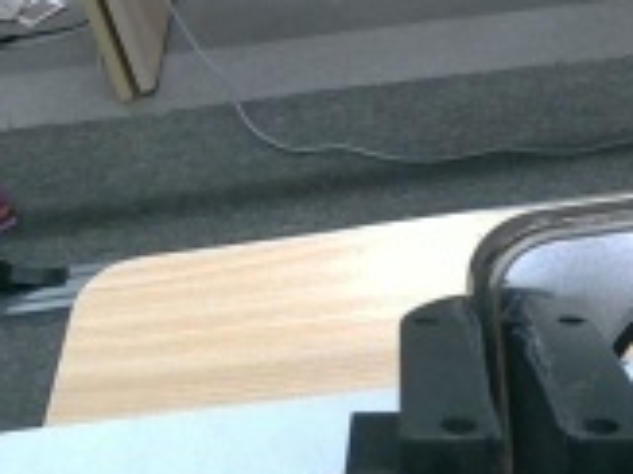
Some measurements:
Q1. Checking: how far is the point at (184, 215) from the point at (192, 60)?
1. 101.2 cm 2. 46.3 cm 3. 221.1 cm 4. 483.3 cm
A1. 2

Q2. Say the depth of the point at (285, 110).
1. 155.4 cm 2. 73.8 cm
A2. 1

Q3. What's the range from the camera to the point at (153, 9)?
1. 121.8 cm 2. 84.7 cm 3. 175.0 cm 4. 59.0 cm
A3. 3

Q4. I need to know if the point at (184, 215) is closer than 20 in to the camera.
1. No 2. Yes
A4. 1

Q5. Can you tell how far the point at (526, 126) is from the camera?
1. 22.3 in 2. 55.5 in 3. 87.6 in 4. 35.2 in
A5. 2

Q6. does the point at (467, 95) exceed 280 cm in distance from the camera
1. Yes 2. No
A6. 2

